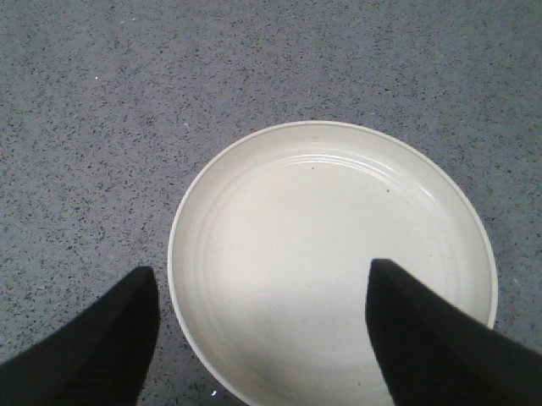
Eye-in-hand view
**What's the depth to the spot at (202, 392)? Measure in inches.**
9.4 inches

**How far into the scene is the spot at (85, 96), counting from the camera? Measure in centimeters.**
36.2 centimeters

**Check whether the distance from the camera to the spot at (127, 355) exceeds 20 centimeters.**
no

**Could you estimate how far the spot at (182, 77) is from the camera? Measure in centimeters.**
37.5 centimeters

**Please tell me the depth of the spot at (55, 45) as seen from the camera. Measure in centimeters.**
39.7 centimeters

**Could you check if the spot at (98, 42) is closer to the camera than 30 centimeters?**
no

